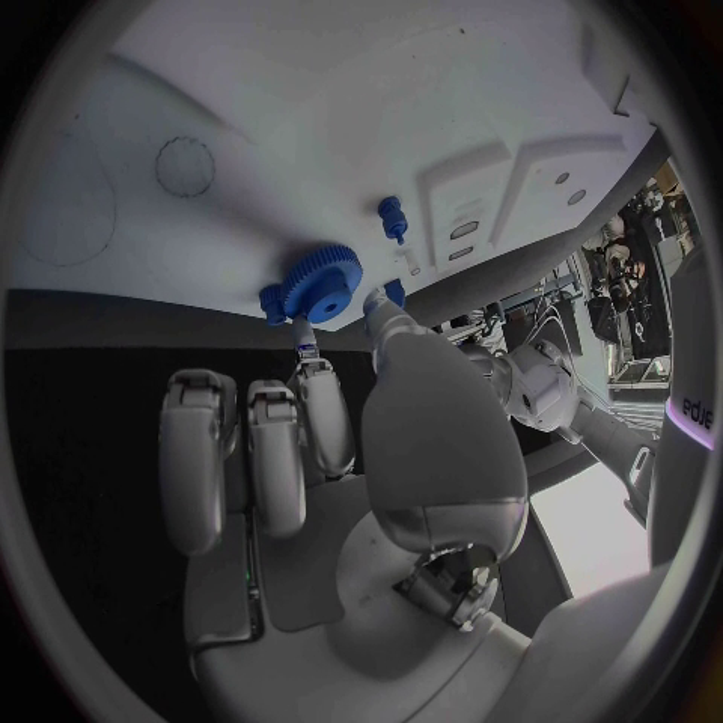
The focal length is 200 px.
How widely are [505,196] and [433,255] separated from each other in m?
0.075

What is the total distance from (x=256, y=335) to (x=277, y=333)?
0.033 meters

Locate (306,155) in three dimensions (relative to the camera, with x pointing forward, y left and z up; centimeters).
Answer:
(6.5, 2.0, 6.7)

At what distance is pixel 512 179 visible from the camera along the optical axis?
87 mm

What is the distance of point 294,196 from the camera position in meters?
0.082

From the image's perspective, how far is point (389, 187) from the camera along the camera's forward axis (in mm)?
93

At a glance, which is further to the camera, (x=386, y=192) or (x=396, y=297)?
(x=396, y=297)

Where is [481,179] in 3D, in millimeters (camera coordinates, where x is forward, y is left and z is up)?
(86, -73, 84)

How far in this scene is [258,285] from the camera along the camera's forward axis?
137 millimetres

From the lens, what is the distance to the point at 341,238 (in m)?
0.124

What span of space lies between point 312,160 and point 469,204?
99 mm

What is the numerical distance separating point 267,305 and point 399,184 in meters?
0.113

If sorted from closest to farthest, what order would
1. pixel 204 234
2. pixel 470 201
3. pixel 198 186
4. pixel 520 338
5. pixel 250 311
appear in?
pixel 198 186, pixel 204 234, pixel 470 201, pixel 250 311, pixel 520 338

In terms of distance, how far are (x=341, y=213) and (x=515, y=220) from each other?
157 mm

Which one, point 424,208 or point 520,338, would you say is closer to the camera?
point 424,208

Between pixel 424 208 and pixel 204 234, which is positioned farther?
pixel 424 208

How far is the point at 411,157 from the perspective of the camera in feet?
0.252

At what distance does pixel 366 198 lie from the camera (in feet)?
0.318

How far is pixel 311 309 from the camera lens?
0.136 m

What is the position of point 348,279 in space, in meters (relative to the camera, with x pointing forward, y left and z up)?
(0.144, 0.005, 0.048)

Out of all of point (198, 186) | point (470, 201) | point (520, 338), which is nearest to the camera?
point (198, 186)

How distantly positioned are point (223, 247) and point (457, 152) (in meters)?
0.130

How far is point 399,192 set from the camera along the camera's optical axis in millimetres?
97
